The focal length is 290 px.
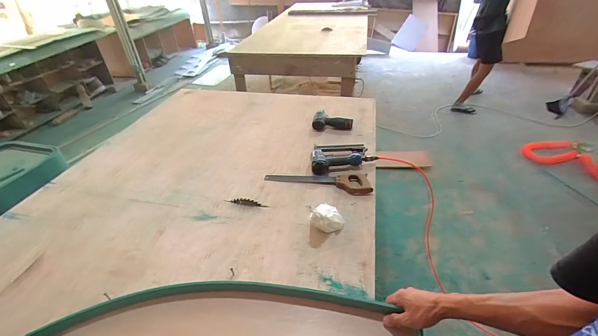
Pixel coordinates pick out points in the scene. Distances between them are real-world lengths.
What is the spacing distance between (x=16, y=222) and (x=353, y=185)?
3.579 ft

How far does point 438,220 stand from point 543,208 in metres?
0.682

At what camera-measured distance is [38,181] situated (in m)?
1.916

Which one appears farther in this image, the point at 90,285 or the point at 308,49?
the point at 308,49

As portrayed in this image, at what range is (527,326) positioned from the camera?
1.430ft

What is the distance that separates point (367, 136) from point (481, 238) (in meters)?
1.098

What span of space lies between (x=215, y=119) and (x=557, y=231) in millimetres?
2069

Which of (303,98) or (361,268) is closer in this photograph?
(361,268)

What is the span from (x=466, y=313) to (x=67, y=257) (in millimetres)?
982

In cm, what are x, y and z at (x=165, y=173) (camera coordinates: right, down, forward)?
(-51.3, 2.1, 110.8)

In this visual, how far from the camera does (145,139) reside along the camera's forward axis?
1.338 m

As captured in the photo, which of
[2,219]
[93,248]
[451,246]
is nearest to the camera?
[93,248]

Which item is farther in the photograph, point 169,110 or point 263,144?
point 169,110

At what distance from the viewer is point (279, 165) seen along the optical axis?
44.25 inches

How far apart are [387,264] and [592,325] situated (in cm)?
147.2

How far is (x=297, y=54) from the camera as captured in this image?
2.241m

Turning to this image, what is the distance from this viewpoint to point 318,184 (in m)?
1.024

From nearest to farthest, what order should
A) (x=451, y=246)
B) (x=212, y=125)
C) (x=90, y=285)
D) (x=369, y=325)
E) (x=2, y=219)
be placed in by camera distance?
(x=369, y=325) → (x=90, y=285) → (x=2, y=219) → (x=212, y=125) → (x=451, y=246)

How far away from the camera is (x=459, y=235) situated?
1.758 m

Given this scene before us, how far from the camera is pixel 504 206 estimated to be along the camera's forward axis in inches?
74.79

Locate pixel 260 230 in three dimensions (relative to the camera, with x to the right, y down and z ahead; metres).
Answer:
(-0.117, 0.189, 0.875)

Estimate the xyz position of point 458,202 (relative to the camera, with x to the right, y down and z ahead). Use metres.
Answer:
(1.087, 0.234, 1.959)

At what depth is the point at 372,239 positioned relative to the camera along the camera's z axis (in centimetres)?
81.8
